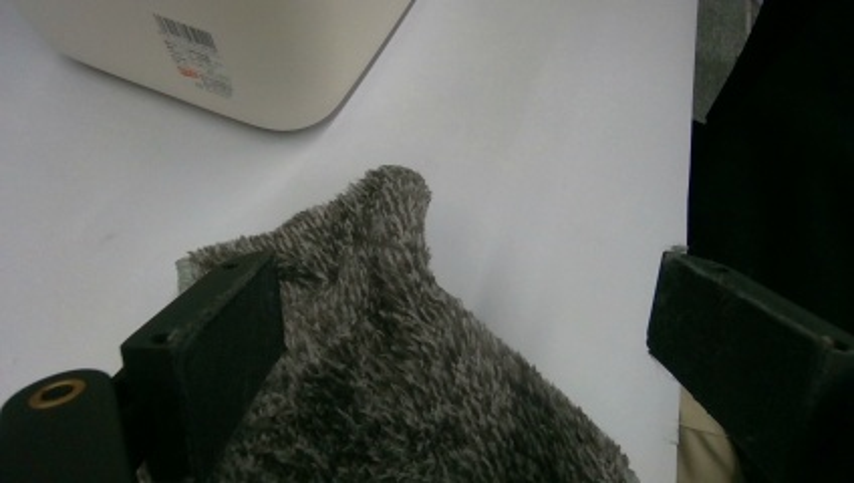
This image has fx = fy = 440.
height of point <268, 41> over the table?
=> 2.7 inches
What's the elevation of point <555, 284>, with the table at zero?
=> 0.0 inches
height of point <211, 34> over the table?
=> 2.7 inches
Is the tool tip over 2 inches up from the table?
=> yes
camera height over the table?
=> 7.2 inches
